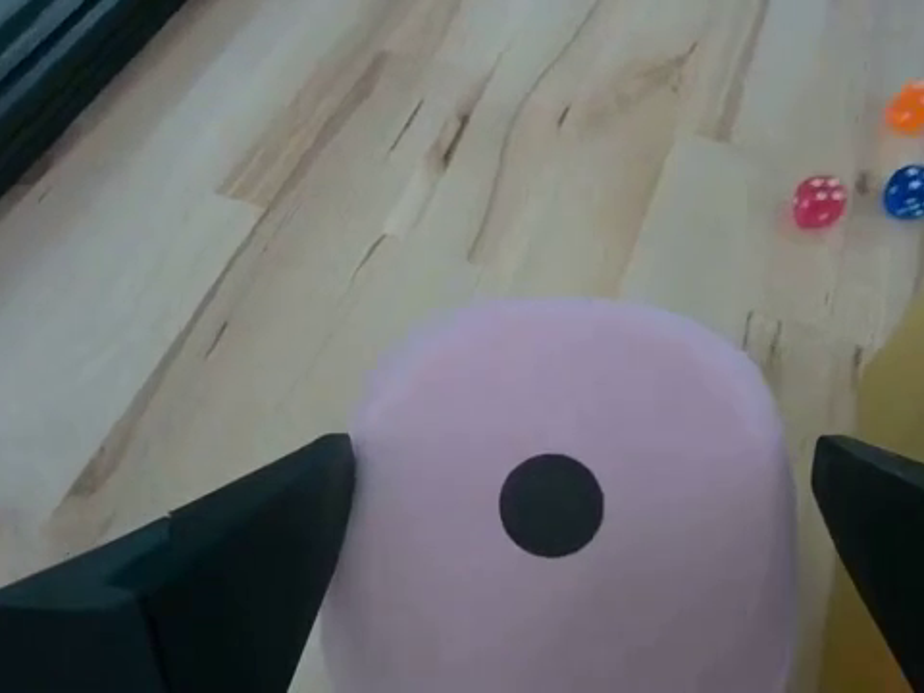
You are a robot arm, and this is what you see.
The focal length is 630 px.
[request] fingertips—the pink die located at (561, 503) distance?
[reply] 1.6 centimetres
